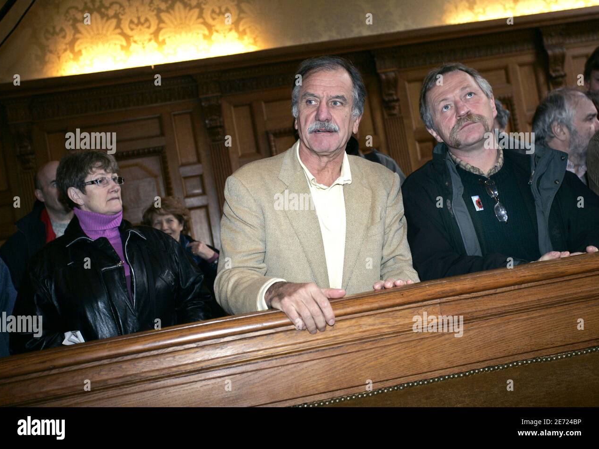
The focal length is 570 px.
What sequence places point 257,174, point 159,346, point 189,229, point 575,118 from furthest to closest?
1. point 189,229
2. point 575,118
3. point 257,174
4. point 159,346

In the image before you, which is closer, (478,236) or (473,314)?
(473,314)

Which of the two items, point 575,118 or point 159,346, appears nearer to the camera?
point 159,346

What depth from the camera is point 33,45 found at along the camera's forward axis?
5.39 meters

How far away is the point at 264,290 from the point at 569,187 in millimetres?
1406

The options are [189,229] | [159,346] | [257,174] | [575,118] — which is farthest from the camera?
[189,229]

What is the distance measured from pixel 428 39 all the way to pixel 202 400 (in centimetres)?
489

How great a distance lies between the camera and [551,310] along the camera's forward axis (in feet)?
5.07

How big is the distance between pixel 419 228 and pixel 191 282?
3.55 ft

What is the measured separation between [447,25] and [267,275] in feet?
13.8

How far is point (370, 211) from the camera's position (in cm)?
219

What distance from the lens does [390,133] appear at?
5.51m

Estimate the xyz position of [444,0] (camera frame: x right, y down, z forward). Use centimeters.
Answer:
(144, -223, 570)

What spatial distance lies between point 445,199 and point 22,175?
4.26m

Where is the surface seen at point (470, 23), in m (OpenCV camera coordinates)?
(1.64, -1.92, 5.47)

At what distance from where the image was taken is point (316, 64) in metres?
2.31

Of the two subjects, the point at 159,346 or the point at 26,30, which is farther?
the point at 26,30

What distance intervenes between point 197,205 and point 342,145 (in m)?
3.36

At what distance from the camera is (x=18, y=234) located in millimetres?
3517

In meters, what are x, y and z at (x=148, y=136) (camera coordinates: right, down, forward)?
(-1.42, -0.83, 5.41)

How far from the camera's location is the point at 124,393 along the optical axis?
4.33ft

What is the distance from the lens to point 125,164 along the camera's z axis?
5.39 metres

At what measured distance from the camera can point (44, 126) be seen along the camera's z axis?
5.29 meters
